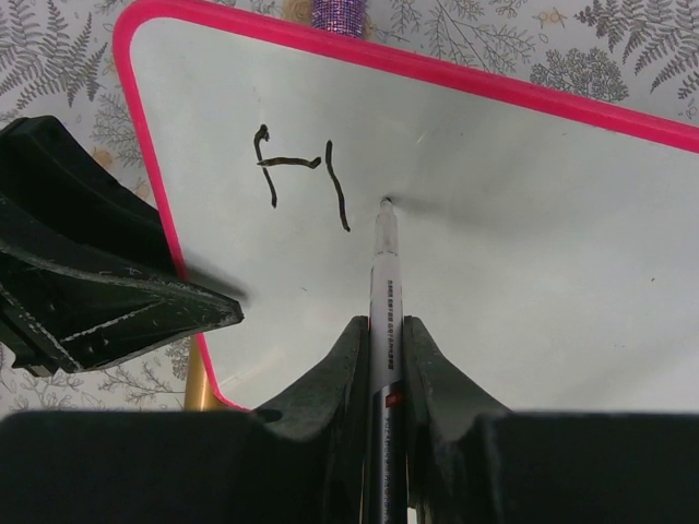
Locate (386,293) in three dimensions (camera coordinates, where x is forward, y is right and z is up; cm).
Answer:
(13.8, 1.1, -0.9)

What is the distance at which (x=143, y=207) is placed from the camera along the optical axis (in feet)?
0.836

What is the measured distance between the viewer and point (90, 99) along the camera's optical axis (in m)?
0.410

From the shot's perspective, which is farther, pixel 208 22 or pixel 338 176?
pixel 338 176

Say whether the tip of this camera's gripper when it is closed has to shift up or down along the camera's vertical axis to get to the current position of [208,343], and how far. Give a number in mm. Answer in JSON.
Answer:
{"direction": "down", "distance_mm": 30}

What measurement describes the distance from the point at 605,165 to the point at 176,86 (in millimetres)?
145

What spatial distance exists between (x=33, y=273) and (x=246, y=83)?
0.426 feet

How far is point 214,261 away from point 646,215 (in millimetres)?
188

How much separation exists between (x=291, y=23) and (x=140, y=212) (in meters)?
0.147

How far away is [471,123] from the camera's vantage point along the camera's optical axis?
14.8 cm

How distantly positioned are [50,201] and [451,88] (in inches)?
7.69

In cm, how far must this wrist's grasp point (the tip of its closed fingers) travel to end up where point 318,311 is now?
10.0

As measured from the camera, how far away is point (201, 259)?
23.9 cm

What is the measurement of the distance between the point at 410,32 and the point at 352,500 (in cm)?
36.9

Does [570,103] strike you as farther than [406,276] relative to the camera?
No

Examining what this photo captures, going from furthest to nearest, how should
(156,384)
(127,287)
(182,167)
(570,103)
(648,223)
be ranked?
(156,384)
(127,287)
(182,167)
(648,223)
(570,103)

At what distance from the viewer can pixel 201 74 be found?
0.523ft

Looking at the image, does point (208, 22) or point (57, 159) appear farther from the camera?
point (57, 159)

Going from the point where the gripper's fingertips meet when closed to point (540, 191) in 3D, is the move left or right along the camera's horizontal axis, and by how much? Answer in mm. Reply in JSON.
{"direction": "right", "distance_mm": 54}

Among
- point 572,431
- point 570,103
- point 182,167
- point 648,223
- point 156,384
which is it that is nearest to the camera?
point 572,431

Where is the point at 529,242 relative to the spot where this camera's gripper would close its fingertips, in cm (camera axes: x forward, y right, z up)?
(2.9, 5.8, 2.7)

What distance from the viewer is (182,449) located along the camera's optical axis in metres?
0.033

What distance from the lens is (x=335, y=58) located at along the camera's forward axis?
5.56 inches

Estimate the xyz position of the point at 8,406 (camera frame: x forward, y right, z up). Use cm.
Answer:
(43.0, -29.4, -12.5)

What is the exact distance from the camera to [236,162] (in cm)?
18.6

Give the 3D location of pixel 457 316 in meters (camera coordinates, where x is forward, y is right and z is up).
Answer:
(0.218, 0.051, -0.025)

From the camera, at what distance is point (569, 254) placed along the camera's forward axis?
0.176 meters
